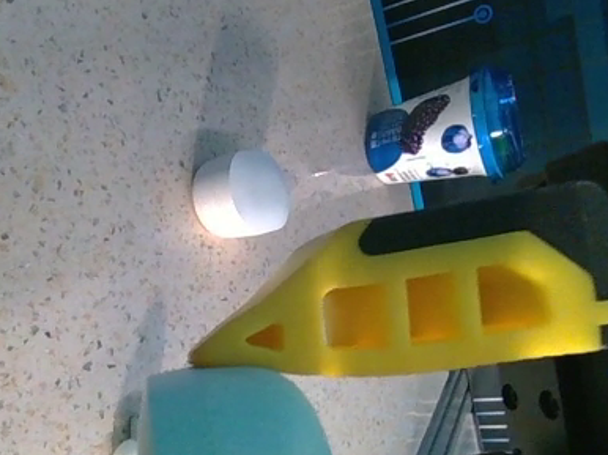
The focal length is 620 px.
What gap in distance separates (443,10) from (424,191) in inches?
7.50

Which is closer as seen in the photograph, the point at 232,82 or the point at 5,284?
the point at 5,284

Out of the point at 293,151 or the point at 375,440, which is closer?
the point at 293,151

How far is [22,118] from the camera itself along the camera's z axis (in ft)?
0.67

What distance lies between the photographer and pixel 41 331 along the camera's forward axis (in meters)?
0.19

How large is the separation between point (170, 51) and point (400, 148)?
0.26 meters

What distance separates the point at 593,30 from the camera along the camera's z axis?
0.63m

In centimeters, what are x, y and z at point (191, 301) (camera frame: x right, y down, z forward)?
(-5.1, 3.4, 27.3)

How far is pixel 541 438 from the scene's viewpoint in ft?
0.47

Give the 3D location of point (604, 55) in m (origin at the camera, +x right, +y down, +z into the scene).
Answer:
(0.284, -0.162, 0.628)

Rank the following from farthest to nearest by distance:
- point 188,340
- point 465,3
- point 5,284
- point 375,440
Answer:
point 465,3, point 375,440, point 188,340, point 5,284

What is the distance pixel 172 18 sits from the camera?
299 millimetres

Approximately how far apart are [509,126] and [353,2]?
181 millimetres

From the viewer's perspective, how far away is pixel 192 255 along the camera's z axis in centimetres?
28.1

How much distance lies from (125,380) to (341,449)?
0.21m

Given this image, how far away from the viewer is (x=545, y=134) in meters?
0.66

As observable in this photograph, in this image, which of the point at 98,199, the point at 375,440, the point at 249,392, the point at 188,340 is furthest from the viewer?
the point at 375,440

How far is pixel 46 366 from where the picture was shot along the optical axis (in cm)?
19.4

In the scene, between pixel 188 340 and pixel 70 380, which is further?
pixel 188 340

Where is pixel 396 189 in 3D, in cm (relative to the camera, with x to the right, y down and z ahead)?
(8.6, -3.5, 59.8)

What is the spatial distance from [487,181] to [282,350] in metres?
0.63

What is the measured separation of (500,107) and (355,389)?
243mm

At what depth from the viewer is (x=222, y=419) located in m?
0.08
